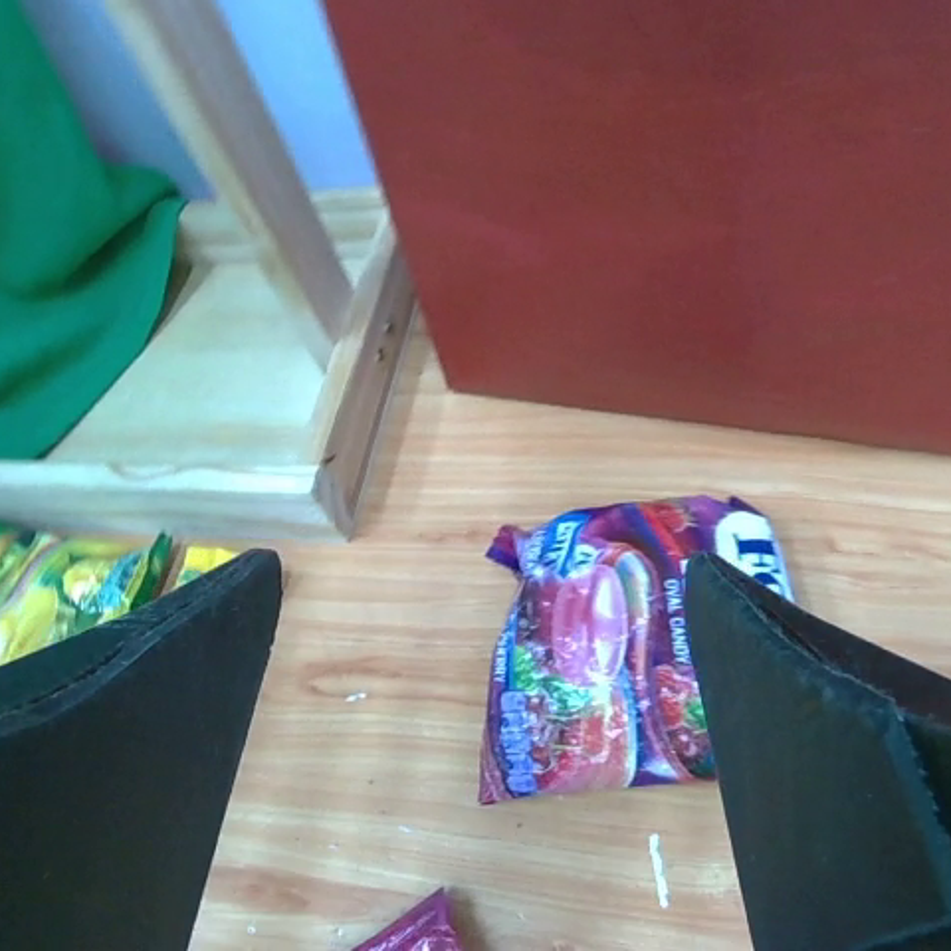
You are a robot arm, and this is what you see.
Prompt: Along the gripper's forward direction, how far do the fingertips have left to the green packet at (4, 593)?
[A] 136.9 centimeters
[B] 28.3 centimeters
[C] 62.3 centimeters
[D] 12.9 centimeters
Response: D

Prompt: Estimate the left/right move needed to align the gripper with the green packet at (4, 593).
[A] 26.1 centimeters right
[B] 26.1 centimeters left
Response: B

